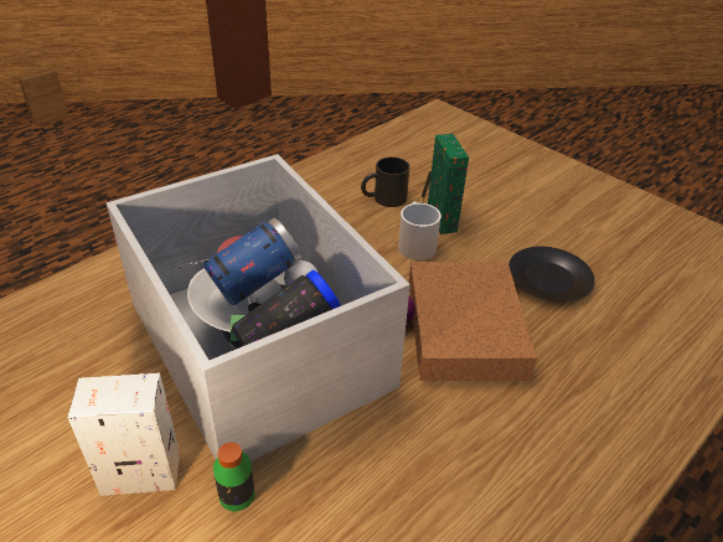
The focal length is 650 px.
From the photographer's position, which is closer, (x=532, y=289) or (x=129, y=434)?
(x=129, y=434)

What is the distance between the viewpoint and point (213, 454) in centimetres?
92.9

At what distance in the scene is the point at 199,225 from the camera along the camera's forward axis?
1133 millimetres

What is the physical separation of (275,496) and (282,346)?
0.729ft

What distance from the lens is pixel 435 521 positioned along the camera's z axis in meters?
0.873

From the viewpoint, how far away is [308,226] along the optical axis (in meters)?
1.113

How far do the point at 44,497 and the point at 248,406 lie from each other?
0.307 m

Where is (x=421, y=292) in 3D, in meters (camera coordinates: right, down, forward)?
(0.103, 0.036, 1.135)

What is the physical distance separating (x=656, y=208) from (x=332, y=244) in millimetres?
808

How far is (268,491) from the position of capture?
35.37 inches

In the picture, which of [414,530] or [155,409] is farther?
[414,530]

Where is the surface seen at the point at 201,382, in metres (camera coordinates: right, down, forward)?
(-0.199, 0.139, 0.815)

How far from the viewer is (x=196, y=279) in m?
1.075

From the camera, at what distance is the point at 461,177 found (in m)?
1.270

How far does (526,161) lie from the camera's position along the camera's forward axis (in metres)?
1.584

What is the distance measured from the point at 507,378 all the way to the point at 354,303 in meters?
0.336

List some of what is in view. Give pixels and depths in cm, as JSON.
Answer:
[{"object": "jar", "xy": [252, 261], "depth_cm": 99.7}, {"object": "mug", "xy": [390, 184], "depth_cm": 138.3}, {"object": "box", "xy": [448, 181], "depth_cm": 126.9}]

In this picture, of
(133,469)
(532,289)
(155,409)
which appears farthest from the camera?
(532,289)
